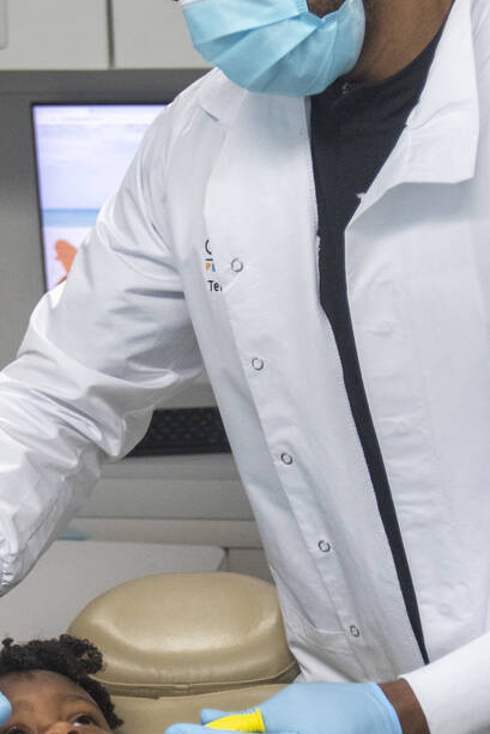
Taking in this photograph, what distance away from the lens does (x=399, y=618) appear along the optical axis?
49.4 inches

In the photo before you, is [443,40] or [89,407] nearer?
[443,40]

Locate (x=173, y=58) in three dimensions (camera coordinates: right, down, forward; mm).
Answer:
(-103, -442, 1893)

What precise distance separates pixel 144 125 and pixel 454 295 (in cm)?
127

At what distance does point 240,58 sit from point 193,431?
1.33 metres

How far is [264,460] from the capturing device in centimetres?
131

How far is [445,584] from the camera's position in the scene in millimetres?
1194

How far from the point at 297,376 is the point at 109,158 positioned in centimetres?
120

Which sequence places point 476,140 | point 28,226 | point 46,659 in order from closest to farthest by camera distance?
point 476,140, point 46,659, point 28,226

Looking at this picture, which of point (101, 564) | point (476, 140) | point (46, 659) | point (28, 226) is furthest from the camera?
point (28, 226)

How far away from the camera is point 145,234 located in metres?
1.36

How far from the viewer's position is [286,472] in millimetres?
1254

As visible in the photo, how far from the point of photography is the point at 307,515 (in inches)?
49.8

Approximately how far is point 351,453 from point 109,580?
0.86 meters

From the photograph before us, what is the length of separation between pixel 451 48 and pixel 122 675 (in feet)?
2.55

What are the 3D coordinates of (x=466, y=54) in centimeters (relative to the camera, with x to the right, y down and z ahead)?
(19, -27, 115)

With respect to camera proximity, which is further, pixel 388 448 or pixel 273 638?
pixel 273 638

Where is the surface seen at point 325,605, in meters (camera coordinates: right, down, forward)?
(0.08, 0.24, 1.32)

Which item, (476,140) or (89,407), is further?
(89,407)

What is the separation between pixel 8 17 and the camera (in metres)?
1.87

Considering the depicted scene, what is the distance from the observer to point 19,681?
1.30m

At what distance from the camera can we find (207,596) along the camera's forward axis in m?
1.55

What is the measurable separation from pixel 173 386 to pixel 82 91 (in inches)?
44.7
